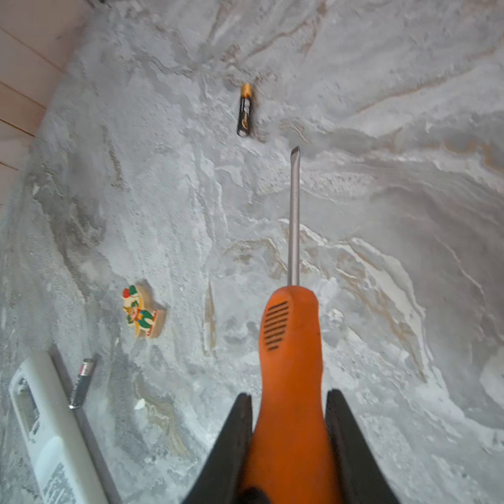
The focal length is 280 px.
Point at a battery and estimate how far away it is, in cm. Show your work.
Position in the image: (245, 106)
Endpoints: (244, 136), (245, 83)
Apparent span = √((245 − 244)² + (136 − 83)²) = 53 px
Real span ≈ 4.9 cm
Distance from the camera = focal length × real span ÷ apparent span = 280 × 4.9 ÷ 53 = 25.9 cm
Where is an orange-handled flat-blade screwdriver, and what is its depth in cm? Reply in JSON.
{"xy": [290, 468], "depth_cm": 6.3}
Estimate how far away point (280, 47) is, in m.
0.247
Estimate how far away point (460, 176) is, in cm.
15.7
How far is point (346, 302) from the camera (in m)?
0.172
